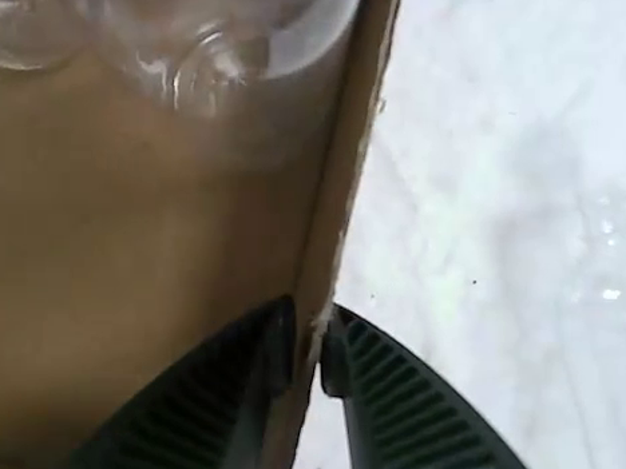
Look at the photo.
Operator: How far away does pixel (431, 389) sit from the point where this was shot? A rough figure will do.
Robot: 0.11 metres
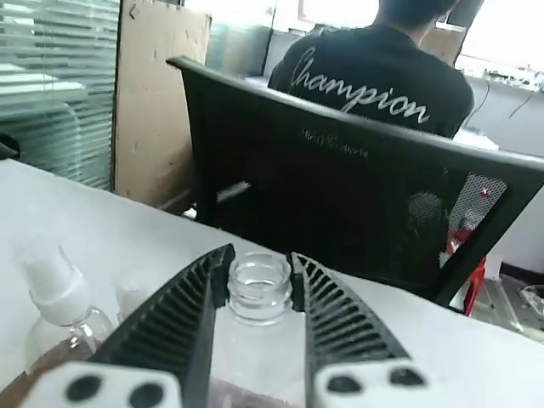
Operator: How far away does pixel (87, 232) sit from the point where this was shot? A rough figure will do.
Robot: 0.47 metres
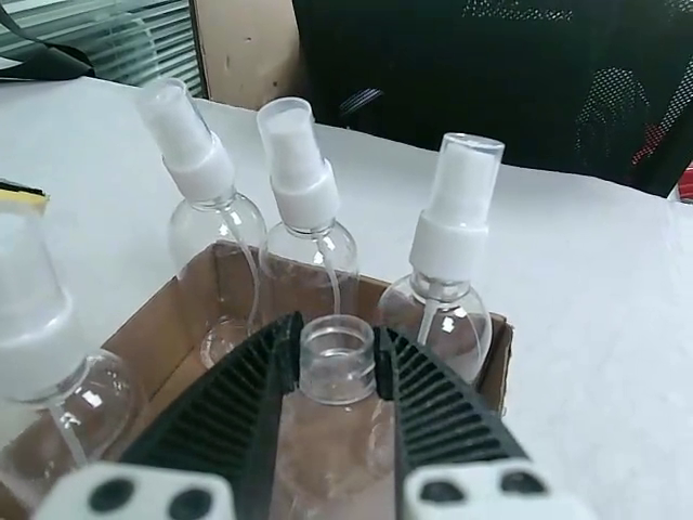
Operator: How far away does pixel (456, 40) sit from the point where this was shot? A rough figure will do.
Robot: 0.54 metres
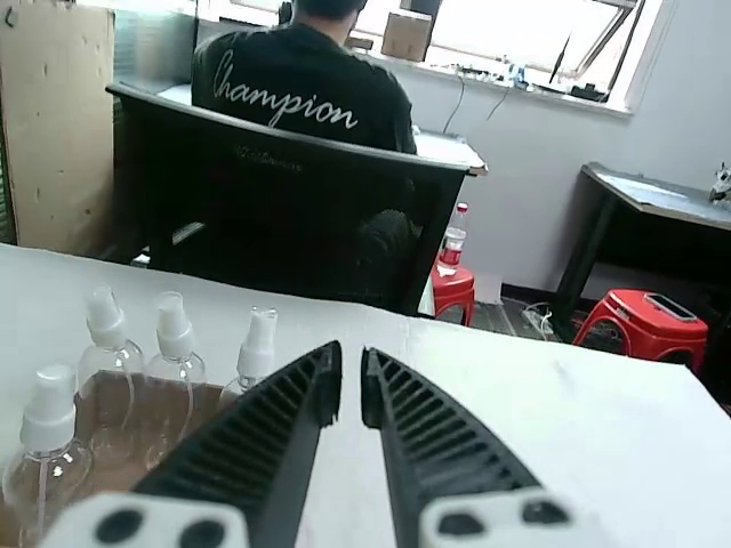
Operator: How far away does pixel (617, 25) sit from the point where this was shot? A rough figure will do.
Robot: 2.20 metres
